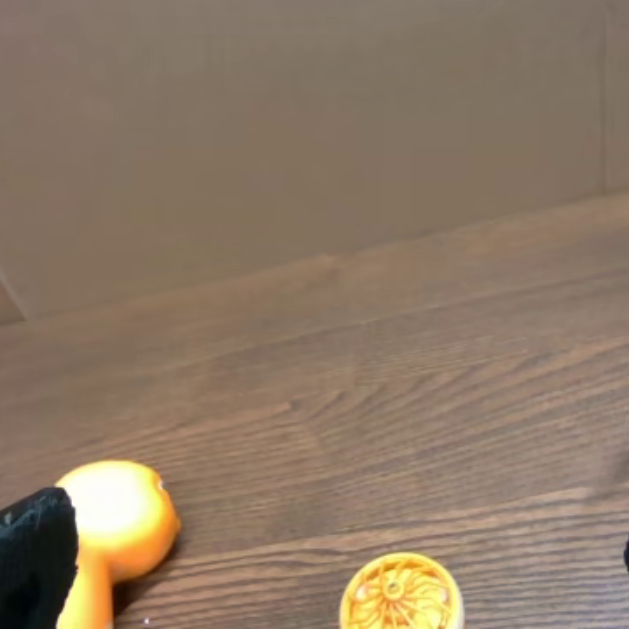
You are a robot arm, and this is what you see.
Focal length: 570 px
> If a laser dot intended for the orange toy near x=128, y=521 fell on the yellow disc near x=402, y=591, would the dot be off to the left or right of where it should be?
A. left
B. right
B.
> Would nudging the orange toy a little to the left in the camera's view make the gap between the orange toy and the gripper larger or smaller?
A. smaller
B. larger
B.
